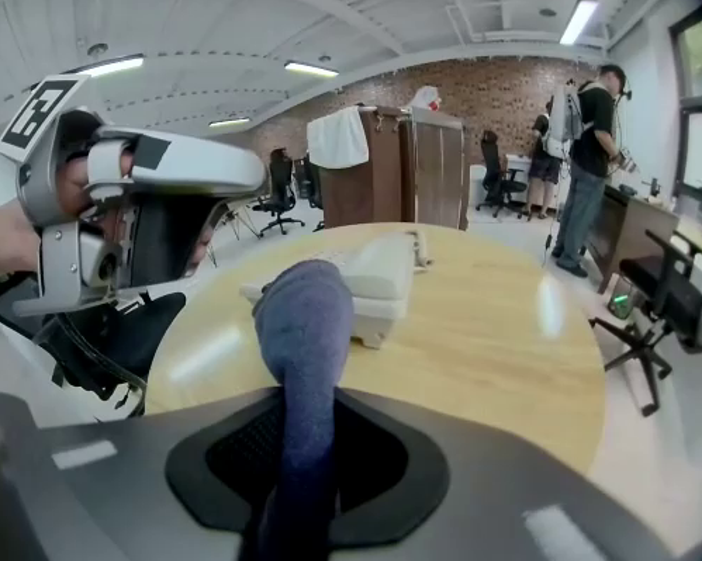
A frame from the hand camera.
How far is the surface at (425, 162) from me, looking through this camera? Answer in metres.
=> 1.042 m
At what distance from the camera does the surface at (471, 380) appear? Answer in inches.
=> 6.3 in
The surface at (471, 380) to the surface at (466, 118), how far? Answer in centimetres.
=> 430.9 cm
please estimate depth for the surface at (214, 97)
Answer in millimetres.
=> 3000 mm
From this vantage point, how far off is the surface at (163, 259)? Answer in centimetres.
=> 10.8 cm
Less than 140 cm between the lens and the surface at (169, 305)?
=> yes
